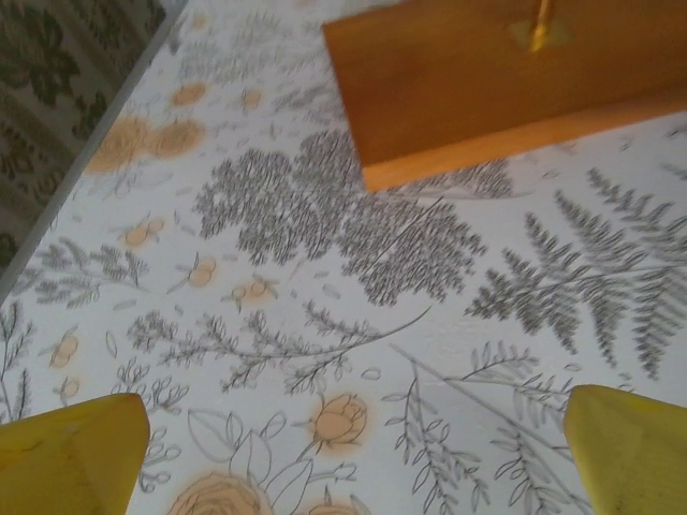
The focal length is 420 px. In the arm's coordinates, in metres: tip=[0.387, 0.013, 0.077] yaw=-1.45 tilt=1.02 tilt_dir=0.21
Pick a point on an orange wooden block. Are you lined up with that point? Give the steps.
Orange wooden block: at (505, 85)
Where the gripper would land, going straight down: (381, 449)
Error right in the picture ~ 0.069 m
Error up in the picture ~ 0.151 m
Picture right, in the arm's axes = (cos(yaw), sin(yaw)) = (cos(-1.45), sin(-1.45)) = (0.121, -0.993)
Picture up, in the arm's axes = (-sin(yaw), cos(yaw)) = (0.993, 0.121)
Move = error right * picture right + error up * picture up = 0.069 * (0.121, -0.993) + 0.151 * (0.993, 0.121) = (0.158, -0.050) m
Goal = tip + move = (0.387, 0.013) + (0.158, -0.050) = (0.545, -0.037) m
Distance to move = sqrt(0.158**2 + (-0.050)**2) = 0.166 m
Lined up (within 0.02 m)? 0.166 >= 0.02, so no
